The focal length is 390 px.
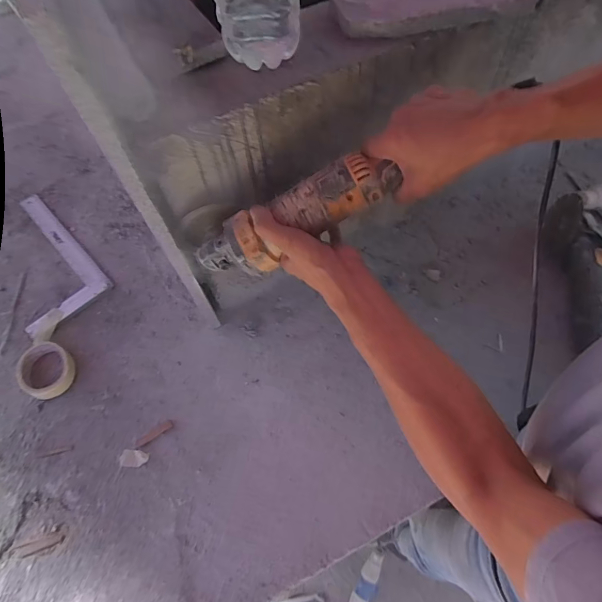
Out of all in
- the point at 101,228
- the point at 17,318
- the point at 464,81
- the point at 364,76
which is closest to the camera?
the point at 364,76

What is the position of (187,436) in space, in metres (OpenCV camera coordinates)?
(-0.182, 0.218, 0.625)

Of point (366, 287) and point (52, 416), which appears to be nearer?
point (366, 287)

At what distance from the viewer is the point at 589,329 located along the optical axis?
2.027ft

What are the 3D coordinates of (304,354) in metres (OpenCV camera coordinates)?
(0.006, 0.093, 0.675)

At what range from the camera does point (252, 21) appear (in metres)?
0.401

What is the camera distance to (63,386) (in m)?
0.657

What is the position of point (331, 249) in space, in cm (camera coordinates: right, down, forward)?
(3.4, -5.8, 43.4)

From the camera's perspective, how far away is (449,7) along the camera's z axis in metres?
0.460

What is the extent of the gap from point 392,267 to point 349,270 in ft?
1.132

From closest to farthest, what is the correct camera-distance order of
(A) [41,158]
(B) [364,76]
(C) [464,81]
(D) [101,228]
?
(B) [364,76]
(C) [464,81]
(D) [101,228]
(A) [41,158]

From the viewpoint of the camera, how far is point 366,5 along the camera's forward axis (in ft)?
1.533

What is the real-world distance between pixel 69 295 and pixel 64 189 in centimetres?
31.5

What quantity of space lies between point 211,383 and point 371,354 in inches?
14.13

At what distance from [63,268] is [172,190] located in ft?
1.549

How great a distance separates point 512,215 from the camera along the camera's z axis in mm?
799

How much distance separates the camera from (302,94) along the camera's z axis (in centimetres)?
44.9

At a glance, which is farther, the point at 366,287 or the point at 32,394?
the point at 32,394

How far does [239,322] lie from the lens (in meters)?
0.705

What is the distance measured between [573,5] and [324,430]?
2.332 ft

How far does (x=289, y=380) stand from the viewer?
0.654 m

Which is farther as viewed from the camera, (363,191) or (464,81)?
(464,81)

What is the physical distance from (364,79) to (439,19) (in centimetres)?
10.9
